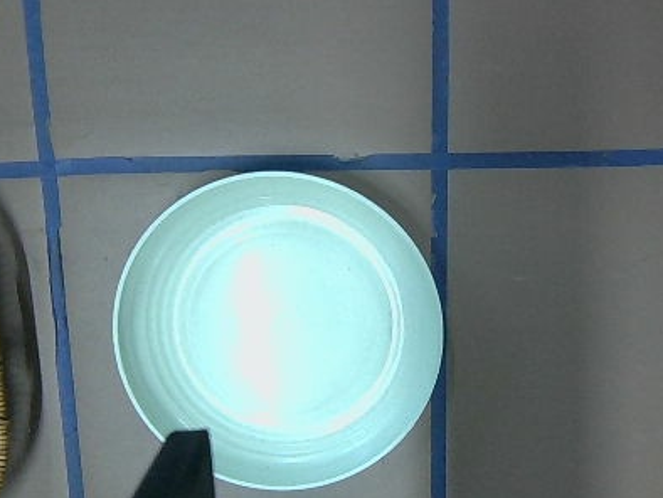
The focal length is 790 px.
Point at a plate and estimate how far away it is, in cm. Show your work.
Pixel: (278, 323)
Opposite edges: (142, 238), (416, 419)
Span in pixels = √((416 - 142)² + (419 - 238)²) = 328 px
Real span ≈ 19.9 cm
Distance from the camera = focal length · real span / span in pixels = 790 · 19.9 / 328 = 47.9 cm
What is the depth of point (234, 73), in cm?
46.8
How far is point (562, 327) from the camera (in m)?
0.50
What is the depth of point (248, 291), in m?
0.49
